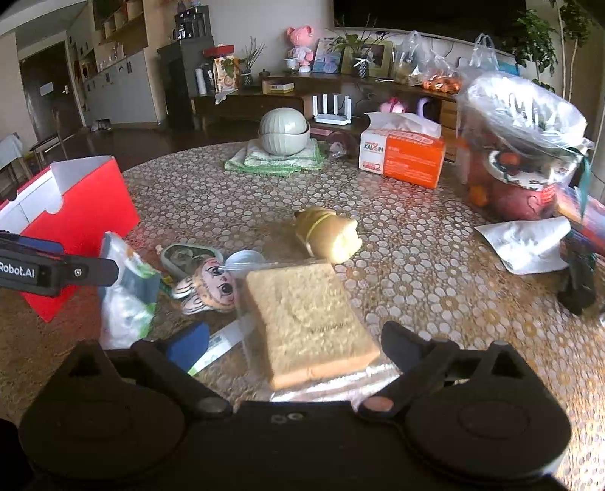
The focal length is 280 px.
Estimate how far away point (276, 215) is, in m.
0.348
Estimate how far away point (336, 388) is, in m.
0.183
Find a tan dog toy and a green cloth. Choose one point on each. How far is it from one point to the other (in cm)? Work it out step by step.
Tan dog toy: pixel (328, 236), depth ≈ 25.0 cm
Green cloth: pixel (250, 159), depth ≈ 45.3 cm
Gap in the image plane ≈ 18.1 cm
Depth gap = 45.3 - 25.0 = 20.3 cm
Total distance = √(gap in the image plane² + depth gap²) = √(18.1² + 20.3²) = 27.2 cm
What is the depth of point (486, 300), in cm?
22.9
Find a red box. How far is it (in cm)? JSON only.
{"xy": [78, 200], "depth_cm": 25.3}
